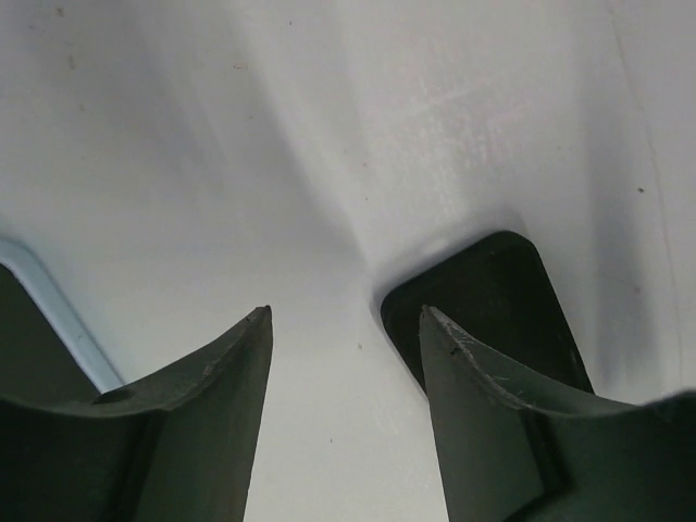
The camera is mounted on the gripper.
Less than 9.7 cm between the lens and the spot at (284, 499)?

No

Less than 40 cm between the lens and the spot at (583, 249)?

Yes

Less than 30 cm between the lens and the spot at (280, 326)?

Yes

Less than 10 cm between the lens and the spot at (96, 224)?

No

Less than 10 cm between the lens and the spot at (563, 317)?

No

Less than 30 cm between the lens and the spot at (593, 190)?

Yes

